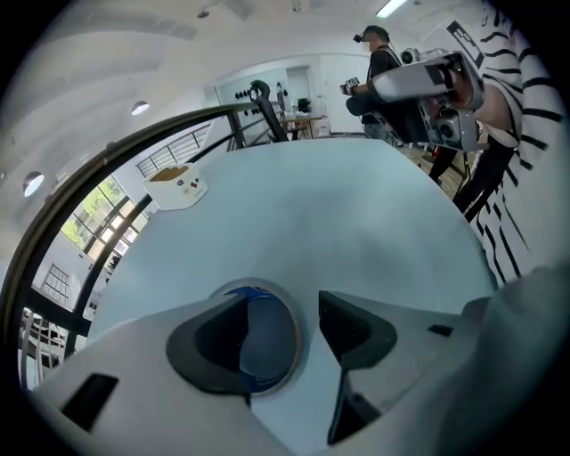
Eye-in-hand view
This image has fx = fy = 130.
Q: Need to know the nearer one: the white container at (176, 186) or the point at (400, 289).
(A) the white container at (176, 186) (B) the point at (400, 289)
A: (B)
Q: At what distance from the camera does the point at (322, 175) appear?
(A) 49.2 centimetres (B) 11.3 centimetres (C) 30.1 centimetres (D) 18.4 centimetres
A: (C)
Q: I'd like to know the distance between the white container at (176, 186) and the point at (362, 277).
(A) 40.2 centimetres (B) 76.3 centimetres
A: (A)
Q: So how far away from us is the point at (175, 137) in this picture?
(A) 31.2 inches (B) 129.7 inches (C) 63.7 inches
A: (B)
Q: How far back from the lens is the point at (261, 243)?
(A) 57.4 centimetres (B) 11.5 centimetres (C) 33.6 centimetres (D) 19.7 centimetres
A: (D)
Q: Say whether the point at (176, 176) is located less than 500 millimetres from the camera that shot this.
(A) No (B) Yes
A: (B)
